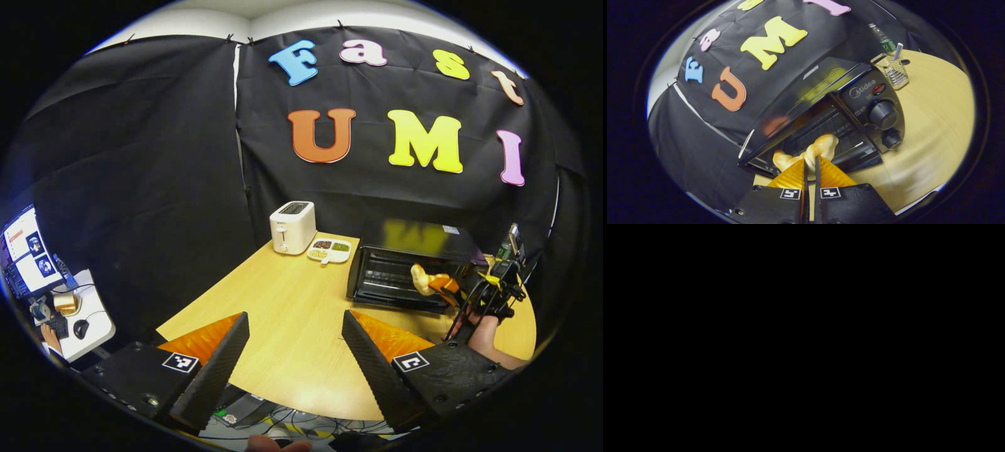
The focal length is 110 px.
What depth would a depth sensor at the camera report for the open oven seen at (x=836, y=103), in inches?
Around 4.7 inches
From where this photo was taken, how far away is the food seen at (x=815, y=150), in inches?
Around 5.3 inches
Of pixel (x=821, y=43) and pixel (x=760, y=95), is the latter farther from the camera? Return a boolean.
True
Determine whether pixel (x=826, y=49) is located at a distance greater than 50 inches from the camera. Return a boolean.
False
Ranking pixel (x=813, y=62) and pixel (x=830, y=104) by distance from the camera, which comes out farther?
Pixel (x=813, y=62)
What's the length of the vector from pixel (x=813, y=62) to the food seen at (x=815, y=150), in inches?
Around 21.6 inches
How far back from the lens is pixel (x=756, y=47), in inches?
Around 20.4 inches
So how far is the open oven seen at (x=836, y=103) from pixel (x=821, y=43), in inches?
Around 21.8 inches
